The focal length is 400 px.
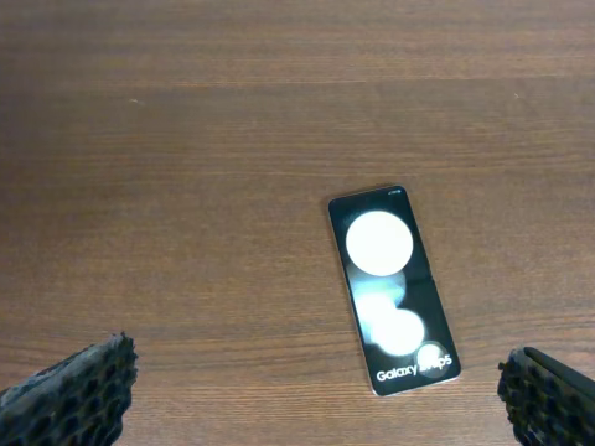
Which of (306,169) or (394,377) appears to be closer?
(394,377)

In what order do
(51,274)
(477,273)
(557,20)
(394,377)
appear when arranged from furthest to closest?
(557,20)
(51,274)
(477,273)
(394,377)

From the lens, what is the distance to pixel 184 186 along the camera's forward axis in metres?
0.374

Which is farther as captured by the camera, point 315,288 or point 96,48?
point 96,48

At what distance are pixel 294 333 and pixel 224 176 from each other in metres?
0.155

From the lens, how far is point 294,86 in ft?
1.320

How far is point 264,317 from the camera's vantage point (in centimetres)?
32.9

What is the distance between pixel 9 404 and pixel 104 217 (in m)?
0.331

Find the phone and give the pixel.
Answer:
(391, 291)

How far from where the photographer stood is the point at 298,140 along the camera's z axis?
0.381 meters

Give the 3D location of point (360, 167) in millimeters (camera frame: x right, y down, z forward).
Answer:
(58, -51, 367)

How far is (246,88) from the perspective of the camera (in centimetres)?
40.5

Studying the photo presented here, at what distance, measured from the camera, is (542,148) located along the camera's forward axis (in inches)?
14.22

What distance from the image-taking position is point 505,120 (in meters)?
0.373

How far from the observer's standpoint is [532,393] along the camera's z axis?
0.085m

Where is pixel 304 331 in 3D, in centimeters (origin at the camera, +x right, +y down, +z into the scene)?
(0.6, 8.7, 32.3)

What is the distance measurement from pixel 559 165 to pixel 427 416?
254 millimetres

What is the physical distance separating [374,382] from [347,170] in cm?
18.2
